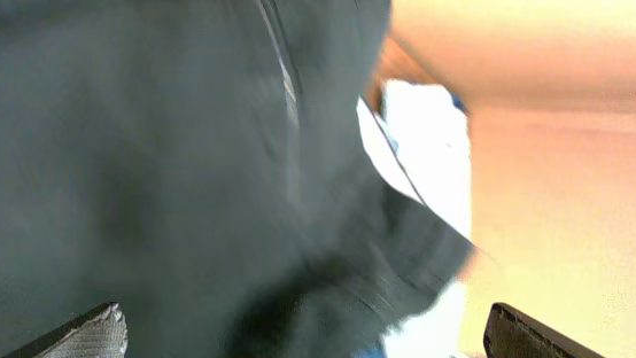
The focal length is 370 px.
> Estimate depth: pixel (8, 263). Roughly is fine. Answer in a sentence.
Its depth is about 0.15 m.
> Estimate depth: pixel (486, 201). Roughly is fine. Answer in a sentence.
Its depth is about 0.68 m.
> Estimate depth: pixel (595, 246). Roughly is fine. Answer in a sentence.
Its depth is about 0.59 m.
